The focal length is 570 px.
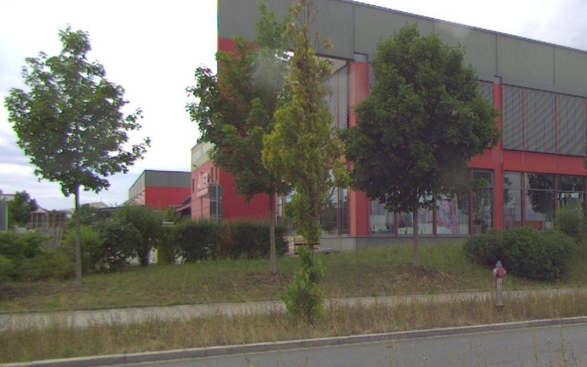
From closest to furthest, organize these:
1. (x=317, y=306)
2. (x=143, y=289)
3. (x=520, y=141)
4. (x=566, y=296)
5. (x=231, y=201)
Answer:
1. (x=317, y=306)
2. (x=566, y=296)
3. (x=143, y=289)
4. (x=231, y=201)
5. (x=520, y=141)

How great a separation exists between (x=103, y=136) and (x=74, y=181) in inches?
64.3

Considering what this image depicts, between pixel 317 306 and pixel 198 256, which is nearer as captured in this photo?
pixel 317 306

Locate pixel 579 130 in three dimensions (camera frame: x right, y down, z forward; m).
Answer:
(16.69, -3.11, 31.49)

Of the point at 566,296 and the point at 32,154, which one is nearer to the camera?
the point at 566,296

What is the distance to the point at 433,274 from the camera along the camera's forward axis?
1846cm

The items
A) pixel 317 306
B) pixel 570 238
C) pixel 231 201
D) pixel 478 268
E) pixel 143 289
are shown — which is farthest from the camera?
pixel 231 201

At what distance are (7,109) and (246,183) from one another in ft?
19.2

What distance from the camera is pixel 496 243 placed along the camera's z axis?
20.3 meters

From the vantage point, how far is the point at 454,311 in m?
10.6

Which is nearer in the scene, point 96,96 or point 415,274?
point 96,96

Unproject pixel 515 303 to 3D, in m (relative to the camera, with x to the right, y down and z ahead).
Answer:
(4.69, 2.44, 11.41)

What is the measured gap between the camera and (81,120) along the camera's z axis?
52.5ft

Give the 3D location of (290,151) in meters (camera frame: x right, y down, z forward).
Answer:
(-0.03, -0.52, 10.03)

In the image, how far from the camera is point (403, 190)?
1912 cm

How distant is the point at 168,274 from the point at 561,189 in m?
30.1

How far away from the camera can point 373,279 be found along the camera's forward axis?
17402 mm

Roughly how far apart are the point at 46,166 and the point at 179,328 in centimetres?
718

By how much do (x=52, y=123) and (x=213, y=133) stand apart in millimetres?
3726

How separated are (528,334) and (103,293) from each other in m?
10.3

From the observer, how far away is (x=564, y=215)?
2178 cm

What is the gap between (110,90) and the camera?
51.8ft

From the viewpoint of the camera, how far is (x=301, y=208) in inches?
412
